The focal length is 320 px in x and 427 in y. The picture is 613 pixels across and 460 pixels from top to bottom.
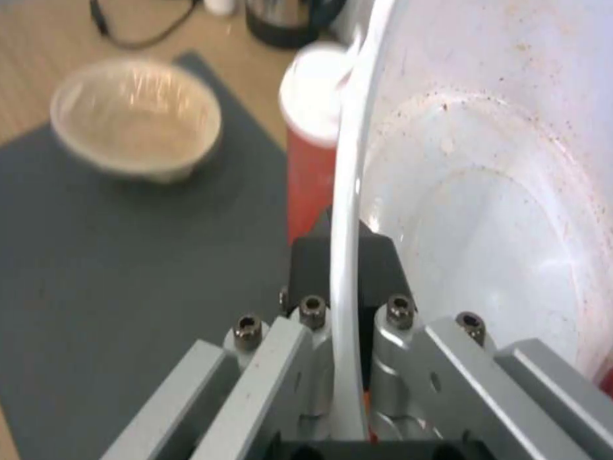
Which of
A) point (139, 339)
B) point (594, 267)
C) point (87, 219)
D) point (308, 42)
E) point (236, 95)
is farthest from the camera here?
point (308, 42)

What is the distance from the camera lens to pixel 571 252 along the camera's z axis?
16.8cm

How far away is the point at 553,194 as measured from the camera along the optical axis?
0.171 metres

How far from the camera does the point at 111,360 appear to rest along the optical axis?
33.9 centimetres

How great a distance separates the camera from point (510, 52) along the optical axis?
0.166 metres

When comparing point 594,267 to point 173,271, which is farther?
point 173,271

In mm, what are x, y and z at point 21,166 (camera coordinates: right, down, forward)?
(-388, -65, 435)

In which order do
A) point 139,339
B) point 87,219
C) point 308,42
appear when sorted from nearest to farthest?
1. point 139,339
2. point 87,219
3. point 308,42

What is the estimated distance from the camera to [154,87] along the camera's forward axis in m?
0.458

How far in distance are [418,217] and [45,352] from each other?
1.262 feet

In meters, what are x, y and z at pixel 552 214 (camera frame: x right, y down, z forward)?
(0.133, -0.006, 0.171)

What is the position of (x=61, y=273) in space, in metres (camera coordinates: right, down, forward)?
(-0.287, 0.039, 0.375)

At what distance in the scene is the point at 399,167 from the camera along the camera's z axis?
17.2 cm

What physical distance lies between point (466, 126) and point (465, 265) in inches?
2.27

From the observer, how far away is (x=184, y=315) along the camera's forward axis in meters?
0.369

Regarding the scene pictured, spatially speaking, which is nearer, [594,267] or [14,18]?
[594,267]

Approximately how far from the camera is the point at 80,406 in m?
0.317

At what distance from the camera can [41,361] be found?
0.331m

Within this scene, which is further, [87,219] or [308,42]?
[308,42]

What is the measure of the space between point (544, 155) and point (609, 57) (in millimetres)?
43

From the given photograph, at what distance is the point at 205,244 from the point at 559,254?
1.186ft

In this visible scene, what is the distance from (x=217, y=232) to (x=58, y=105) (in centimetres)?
22.9

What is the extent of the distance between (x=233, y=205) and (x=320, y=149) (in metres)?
0.200
